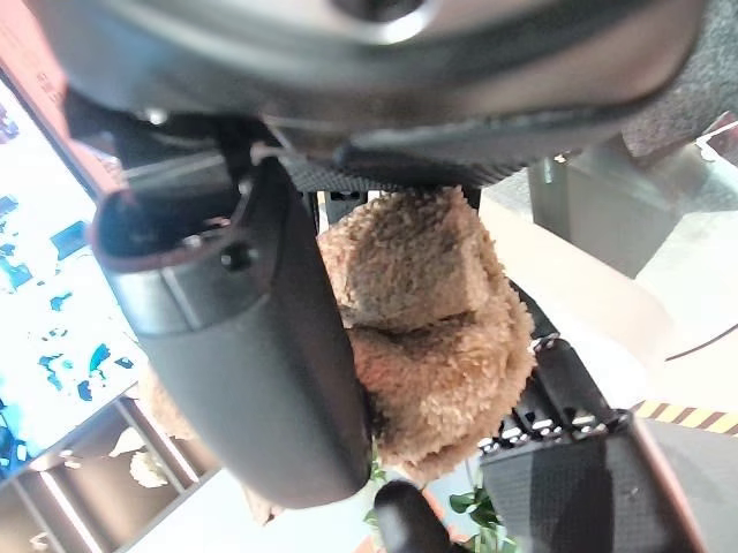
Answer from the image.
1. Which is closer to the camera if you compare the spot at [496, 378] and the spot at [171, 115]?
spot at [171, 115]
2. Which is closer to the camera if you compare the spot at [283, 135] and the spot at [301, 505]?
spot at [283, 135]
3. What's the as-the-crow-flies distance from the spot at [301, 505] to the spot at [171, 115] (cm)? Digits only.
8.3
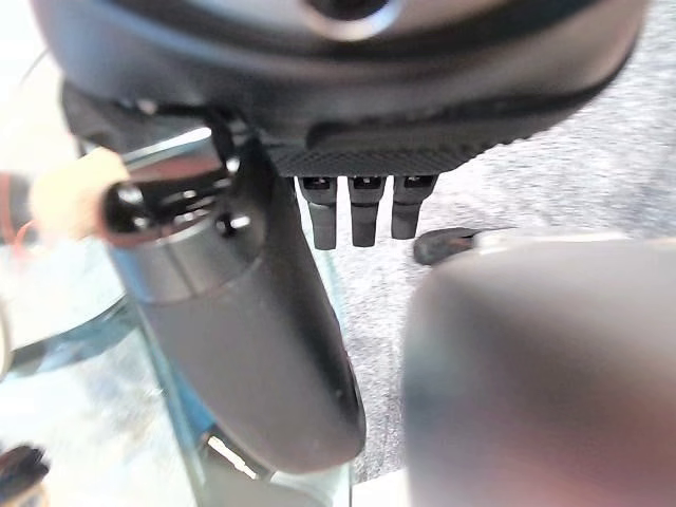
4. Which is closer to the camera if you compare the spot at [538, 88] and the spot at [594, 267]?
spot at [538, 88]
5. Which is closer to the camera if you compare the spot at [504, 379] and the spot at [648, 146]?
spot at [504, 379]
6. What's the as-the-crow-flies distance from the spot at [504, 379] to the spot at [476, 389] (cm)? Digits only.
0.8
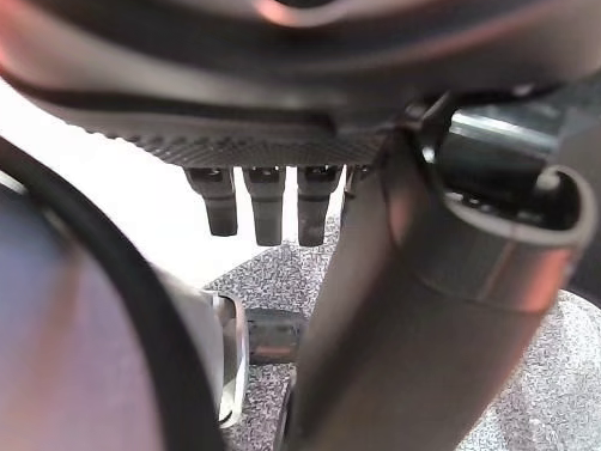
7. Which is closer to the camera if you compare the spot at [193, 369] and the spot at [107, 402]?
spot at [107, 402]
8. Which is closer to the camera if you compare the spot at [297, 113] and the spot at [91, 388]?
spot at [297, 113]
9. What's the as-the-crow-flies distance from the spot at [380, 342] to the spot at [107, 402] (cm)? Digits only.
7.6
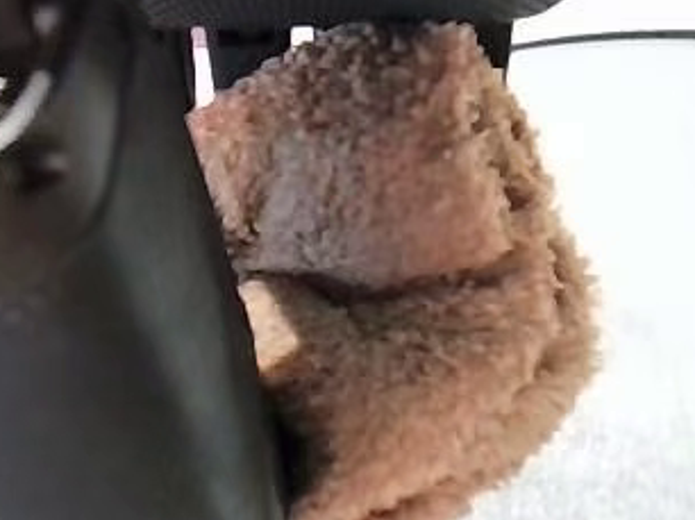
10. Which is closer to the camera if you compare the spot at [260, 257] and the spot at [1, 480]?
spot at [1, 480]
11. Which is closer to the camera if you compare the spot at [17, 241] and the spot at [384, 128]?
spot at [17, 241]
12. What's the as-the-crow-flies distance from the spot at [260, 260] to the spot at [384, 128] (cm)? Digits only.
2.4
